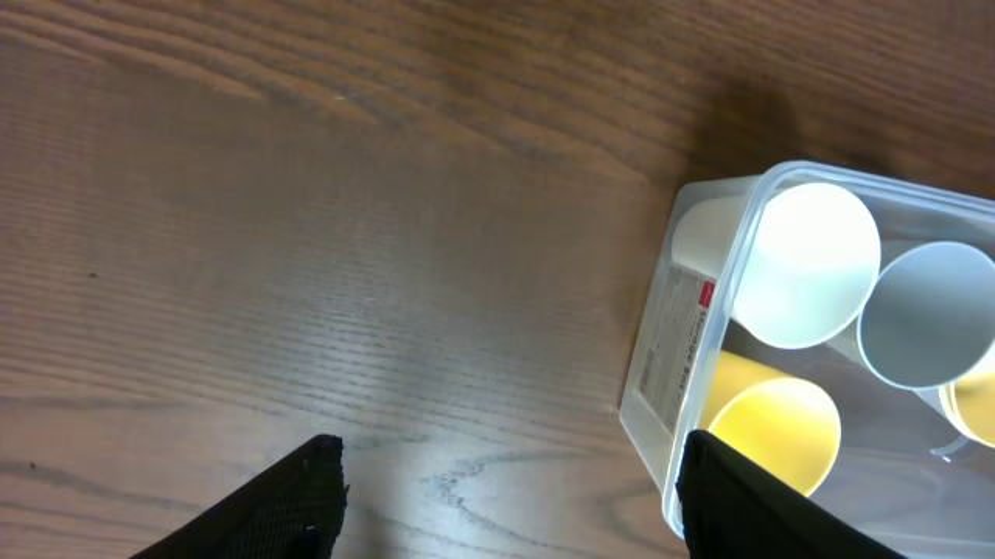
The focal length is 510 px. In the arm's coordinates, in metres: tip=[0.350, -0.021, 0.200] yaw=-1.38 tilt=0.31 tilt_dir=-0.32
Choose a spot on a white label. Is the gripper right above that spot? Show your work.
White label: pixel (689, 288)
Spot straight below the gripper: (444, 272)
Gap right in the image ≈ 0.121 m
Gap up in the image ≈ 0.000 m
Image right, in the arm's axes = (cos(yaw), sin(yaw)) = (cos(-1.38), sin(-1.38)) = (0.190, -0.982)
Image up, in the arm's axes = (-sin(yaw), cos(yaw)) = (0.982, 0.190)
Move = gap right * image right + gap up * image up = 0.121 * (0.190, -0.982) + 0.000 * (0.982, 0.190) = (0.023, -0.119) m
Target = tip + move = (0.350, -0.021) + (0.023, -0.119) = (0.373, -0.140) m
Length of the move = sqrt(0.023^2 + (-0.119)^2) = 0.121 m
Lined up (within 0.02 m)? 0.121 >= 0.02, so no
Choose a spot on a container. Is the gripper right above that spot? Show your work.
Container: pixel (907, 488)
Spot straight below the gripper: (444, 272)
Gap right in the image ≈ 0.348 m
Gap up in the image ≈ -0.174 m
Image right, in the arm's axes = (cos(yaw), sin(yaw)) = (cos(-1.38), sin(-1.38)) = (0.190, -0.982)
Image up, in the arm's axes = (-sin(yaw), cos(yaw)) = (0.982, 0.190)
Move = gap right * image right + gap up * image up = 0.348 * (0.190, -0.982) + (-0.174) * (0.982, 0.190) = (-0.105, -0.375) m
Target = tip + move = (0.350, -0.021) + (-0.105, -0.375) = (0.245, -0.396) m
Length of the move = sqrt((-0.105)^2 + (-0.375)^2) = 0.389 m
Lined up (within 0.02 m)? 0.389 >= 0.02, so no
